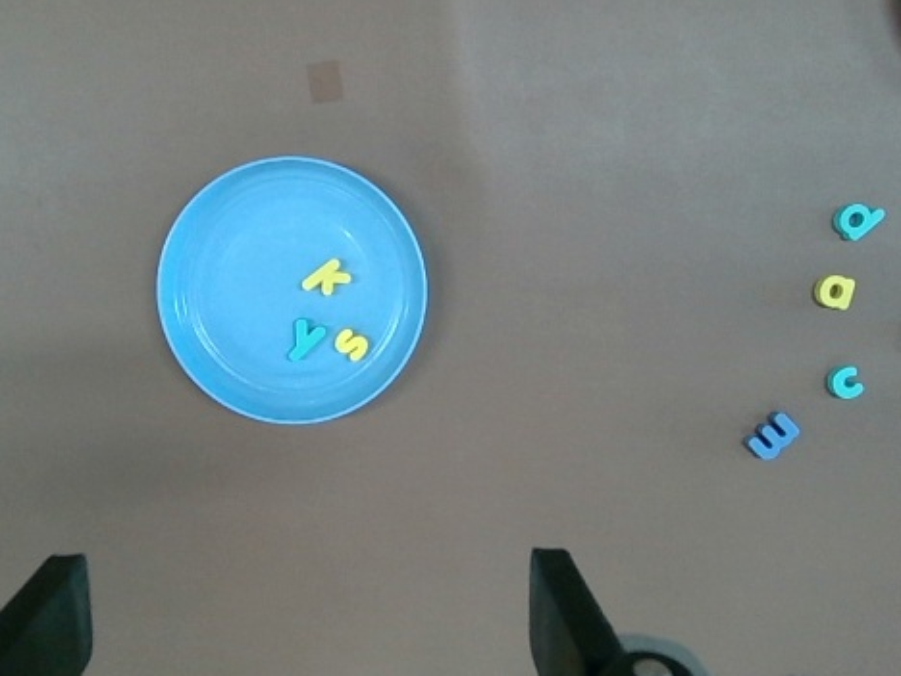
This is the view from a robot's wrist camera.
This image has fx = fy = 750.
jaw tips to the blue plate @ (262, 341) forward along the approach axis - 0.405 meters
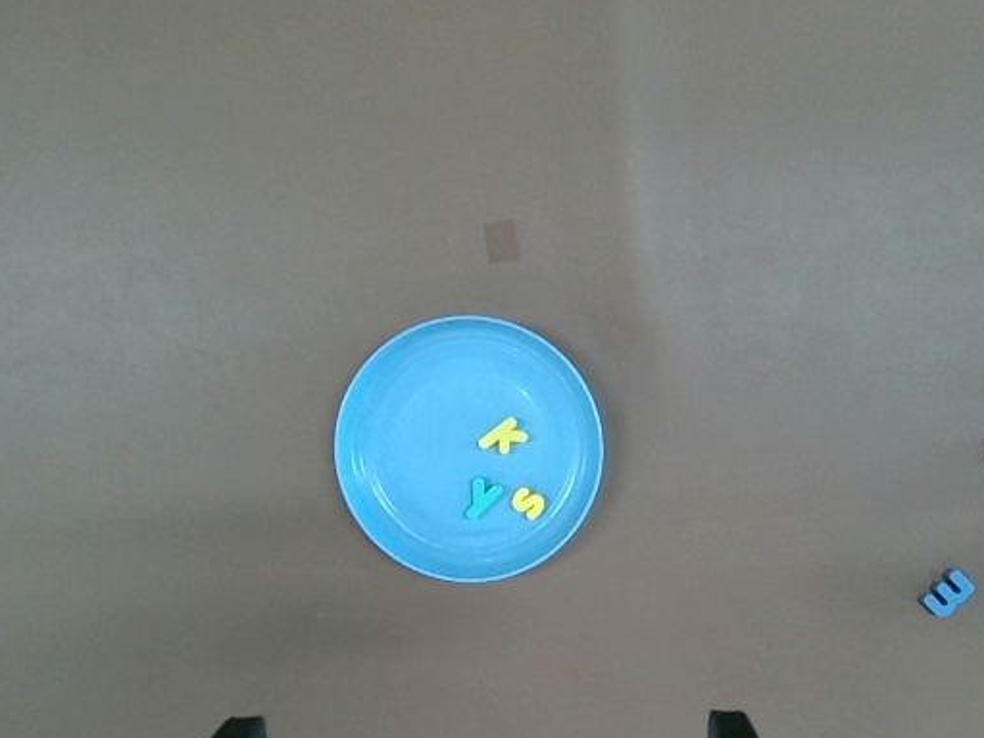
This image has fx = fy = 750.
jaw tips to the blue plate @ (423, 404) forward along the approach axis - 0.405 meters
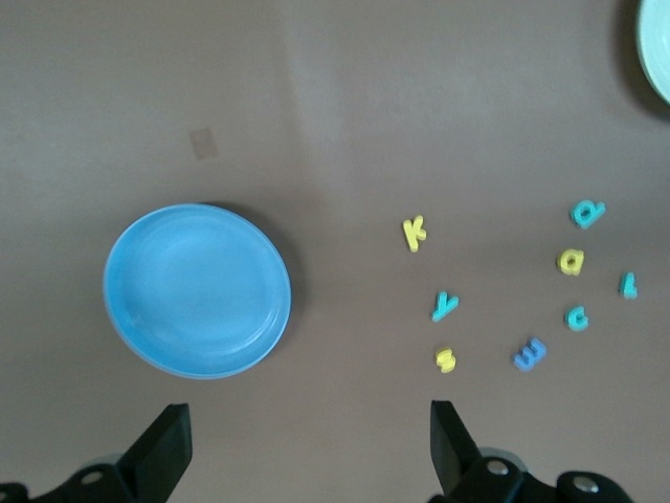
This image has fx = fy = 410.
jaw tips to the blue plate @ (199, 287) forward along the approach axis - 0.286 meters
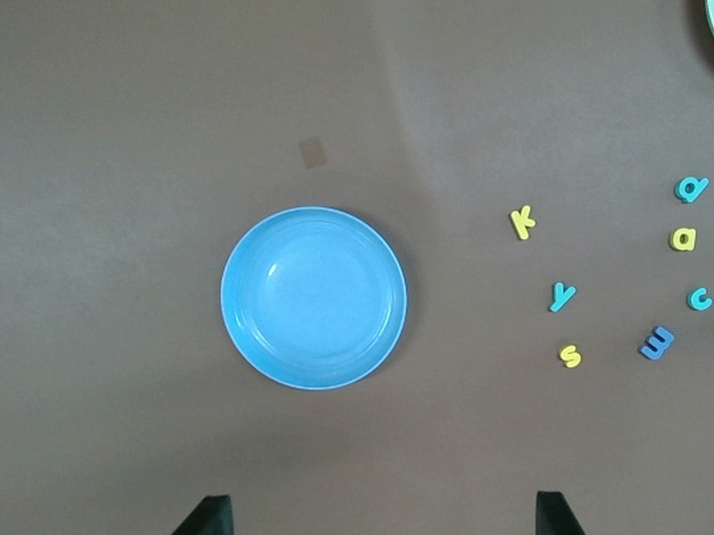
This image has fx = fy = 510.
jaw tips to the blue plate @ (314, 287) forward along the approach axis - 0.404 meters
